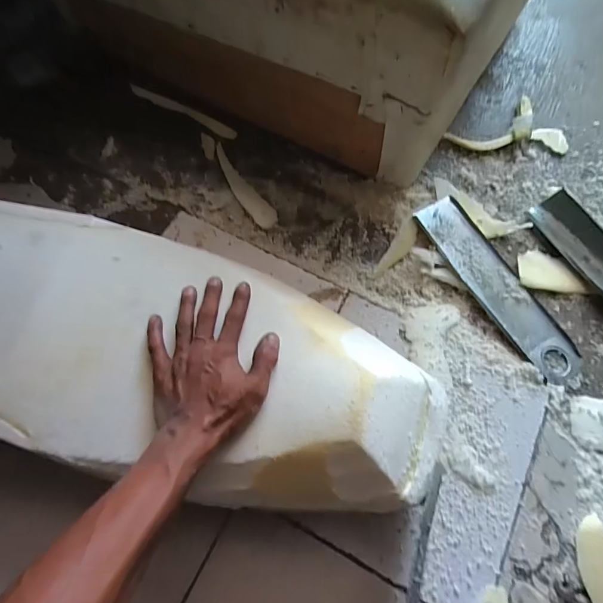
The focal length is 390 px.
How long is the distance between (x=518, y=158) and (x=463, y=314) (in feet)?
0.981

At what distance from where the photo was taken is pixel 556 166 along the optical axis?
0.622 m

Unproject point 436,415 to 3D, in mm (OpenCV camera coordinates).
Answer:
(144, 121, 417)

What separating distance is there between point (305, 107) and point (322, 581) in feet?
2.033

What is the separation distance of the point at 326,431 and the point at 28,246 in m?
0.396

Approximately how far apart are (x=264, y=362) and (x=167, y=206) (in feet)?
1.189

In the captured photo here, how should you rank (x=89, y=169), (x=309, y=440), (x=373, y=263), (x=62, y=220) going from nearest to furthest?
(x=309, y=440), (x=62, y=220), (x=373, y=263), (x=89, y=169)

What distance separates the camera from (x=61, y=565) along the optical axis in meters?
0.243

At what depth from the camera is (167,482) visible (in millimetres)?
311

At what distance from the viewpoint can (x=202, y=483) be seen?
1.284ft

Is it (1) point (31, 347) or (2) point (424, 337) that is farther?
(2) point (424, 337)

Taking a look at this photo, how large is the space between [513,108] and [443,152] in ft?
0.515

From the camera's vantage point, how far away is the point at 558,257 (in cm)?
56.4

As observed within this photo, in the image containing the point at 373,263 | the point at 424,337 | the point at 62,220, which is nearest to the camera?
the point at 62,220

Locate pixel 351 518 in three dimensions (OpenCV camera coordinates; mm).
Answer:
(59, 252, 462)

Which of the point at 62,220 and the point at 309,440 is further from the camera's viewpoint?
the point at 62,220

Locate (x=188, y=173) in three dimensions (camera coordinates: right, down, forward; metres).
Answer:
(-0.190, -0.217, 0.656)

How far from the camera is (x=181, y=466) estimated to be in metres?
0.325

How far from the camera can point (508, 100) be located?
0.671 meters

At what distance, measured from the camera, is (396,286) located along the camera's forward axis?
572 mm

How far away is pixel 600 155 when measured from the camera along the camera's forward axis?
2.053 feet

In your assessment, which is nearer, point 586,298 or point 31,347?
point 31,347

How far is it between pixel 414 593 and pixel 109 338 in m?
0.389
